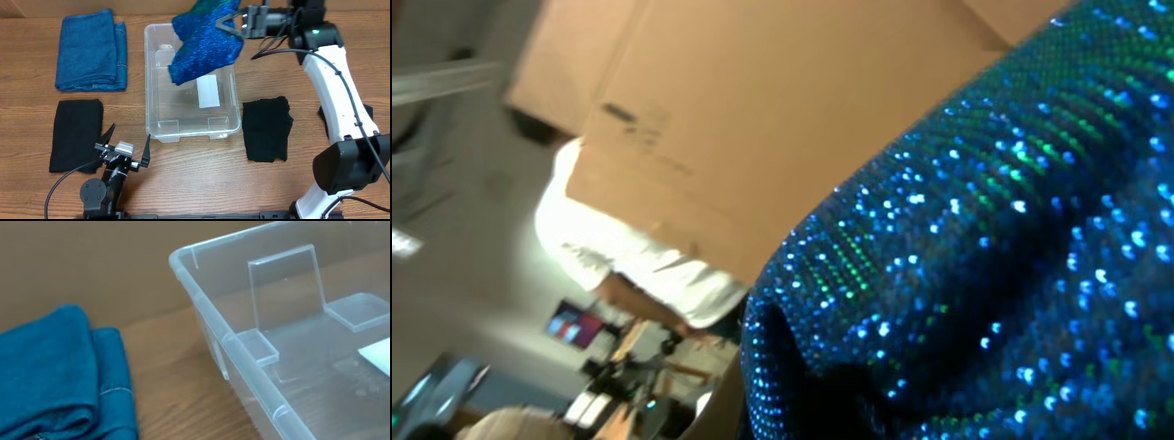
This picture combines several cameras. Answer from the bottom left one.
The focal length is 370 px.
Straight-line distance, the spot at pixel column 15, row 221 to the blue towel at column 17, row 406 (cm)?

About 28.5 cm, straight-line.

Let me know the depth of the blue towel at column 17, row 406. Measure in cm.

Depth: 37.5 cm.

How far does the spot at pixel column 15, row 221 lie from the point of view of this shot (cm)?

It's 53.5 cm away.

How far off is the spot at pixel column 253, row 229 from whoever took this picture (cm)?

The camera is 44.7 cm from the spot at pixel column 253, row 229.

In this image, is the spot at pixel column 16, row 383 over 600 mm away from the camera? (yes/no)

no

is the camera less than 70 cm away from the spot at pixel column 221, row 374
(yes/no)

yes

